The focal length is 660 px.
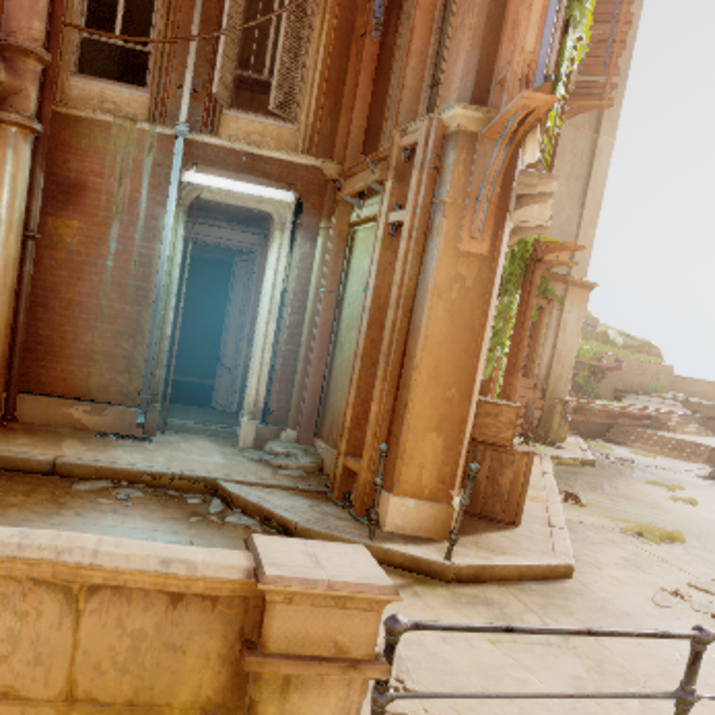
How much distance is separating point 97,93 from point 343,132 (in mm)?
3621

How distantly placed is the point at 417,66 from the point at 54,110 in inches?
196

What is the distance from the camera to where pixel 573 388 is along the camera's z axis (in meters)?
27.5

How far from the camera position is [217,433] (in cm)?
1089

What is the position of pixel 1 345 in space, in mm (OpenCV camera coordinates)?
(-4815, -154, 8443)

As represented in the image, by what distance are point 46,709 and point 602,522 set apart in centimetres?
943

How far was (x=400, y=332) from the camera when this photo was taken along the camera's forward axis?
24.2 ft

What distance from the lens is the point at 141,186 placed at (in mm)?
9386

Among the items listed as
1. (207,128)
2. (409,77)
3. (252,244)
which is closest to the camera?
(409,77)

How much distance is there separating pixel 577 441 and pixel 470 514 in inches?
485

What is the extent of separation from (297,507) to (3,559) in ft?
17.0

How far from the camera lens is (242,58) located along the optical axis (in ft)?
55.1

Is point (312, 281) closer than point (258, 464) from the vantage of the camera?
No

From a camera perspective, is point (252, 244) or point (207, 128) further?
point (252, 244)

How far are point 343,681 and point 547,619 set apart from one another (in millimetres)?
3743

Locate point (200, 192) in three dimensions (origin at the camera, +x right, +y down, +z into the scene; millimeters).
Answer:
(-2411, -2474, 9964)

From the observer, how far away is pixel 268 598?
107 inches

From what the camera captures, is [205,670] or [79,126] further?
[79,126]

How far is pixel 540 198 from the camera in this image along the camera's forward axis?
27.0 ft

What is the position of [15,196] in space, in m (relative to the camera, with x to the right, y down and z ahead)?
(-4.51, -2.09, 8.35)

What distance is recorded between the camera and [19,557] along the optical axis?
248 centimetres

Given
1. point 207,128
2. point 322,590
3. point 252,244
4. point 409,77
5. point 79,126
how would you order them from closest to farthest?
point 322,590 < point 409,77 < point 79,126 < point 207,128 < point 252,244

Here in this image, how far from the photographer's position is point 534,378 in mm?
18873
